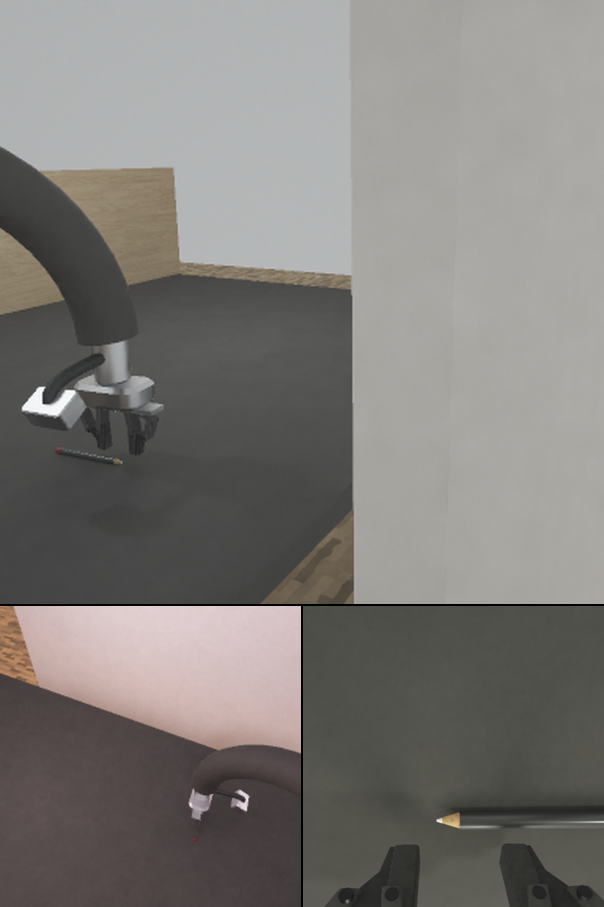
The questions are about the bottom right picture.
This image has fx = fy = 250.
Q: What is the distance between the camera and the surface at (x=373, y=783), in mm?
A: 105 mm
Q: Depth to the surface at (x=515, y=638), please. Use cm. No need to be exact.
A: 8 cm
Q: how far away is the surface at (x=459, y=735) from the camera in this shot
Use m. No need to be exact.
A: 0.10 m
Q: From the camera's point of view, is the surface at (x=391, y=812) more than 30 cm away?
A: no
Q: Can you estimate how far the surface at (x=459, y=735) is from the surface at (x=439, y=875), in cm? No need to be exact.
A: 8 cm
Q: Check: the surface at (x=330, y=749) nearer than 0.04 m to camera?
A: no
